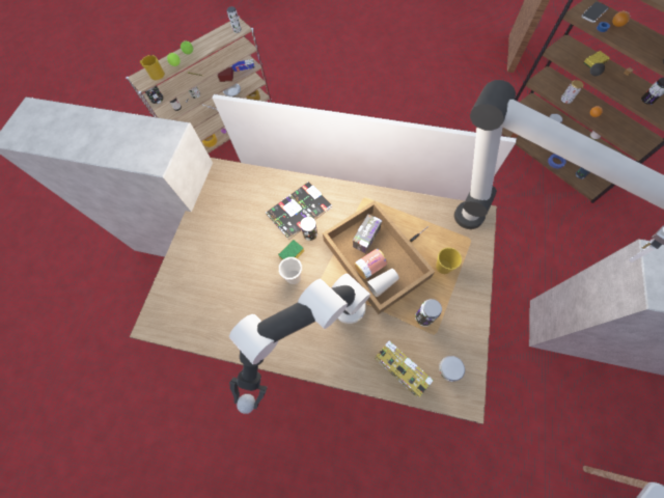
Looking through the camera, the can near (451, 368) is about 1.25 metres away.
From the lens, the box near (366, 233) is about 1.42 metres away.
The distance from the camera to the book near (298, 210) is 1.54 metres.
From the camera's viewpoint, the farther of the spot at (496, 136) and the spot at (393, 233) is the spot at (393, 233).
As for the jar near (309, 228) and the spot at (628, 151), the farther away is the spot at (628, 151).
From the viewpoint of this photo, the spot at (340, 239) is 1.50 metres away.
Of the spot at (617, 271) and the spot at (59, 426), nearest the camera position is the spot at (617, 271).
